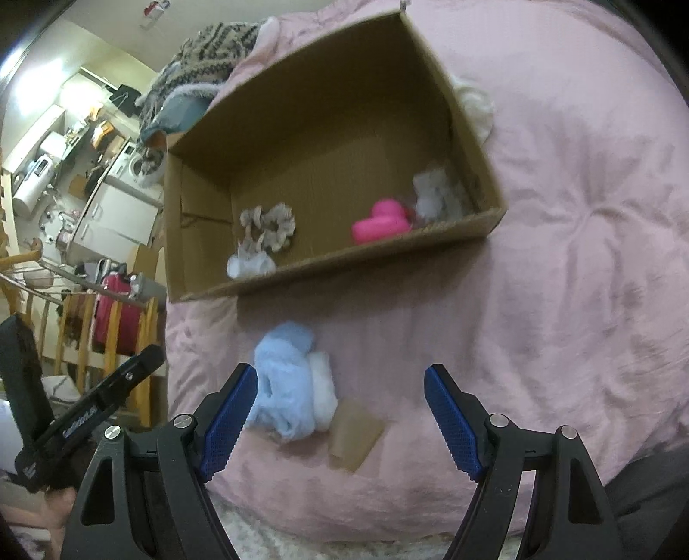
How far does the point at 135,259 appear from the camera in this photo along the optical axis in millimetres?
1669

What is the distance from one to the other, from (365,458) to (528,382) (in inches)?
4.68

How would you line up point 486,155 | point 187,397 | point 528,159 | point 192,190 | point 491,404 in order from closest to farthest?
1. point 486,155
2. point 491,404
3. point 528,159
4. point 192,190
5. point 187,397

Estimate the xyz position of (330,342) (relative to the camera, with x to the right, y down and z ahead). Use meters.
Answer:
(-0.010, 0.036, 0.219)

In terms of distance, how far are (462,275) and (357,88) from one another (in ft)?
0.68

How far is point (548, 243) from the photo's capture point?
0.15 metres

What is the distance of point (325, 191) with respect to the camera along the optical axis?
0.822 feet

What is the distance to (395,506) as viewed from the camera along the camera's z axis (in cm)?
13.0

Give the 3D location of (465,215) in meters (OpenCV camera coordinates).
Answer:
(0.100, -0.068, 0.192)

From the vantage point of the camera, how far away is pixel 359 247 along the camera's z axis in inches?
5.42

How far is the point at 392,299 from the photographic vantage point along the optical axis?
0.664ft

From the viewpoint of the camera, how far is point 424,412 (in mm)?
160

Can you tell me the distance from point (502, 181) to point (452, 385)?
192mm

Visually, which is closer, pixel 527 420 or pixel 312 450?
pixel 527 420

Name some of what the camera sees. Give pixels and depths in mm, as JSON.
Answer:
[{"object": "duck", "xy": [381, 222], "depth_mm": 190}, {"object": "tan block", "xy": [355, 435], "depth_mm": 171}, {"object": "box", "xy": [316, 179], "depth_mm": 255}, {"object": "blue toy", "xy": [287, 379], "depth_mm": 170}]

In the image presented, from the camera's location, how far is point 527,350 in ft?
0.43

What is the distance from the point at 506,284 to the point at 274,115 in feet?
0.88

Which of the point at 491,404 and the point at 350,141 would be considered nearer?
the point at 491,404
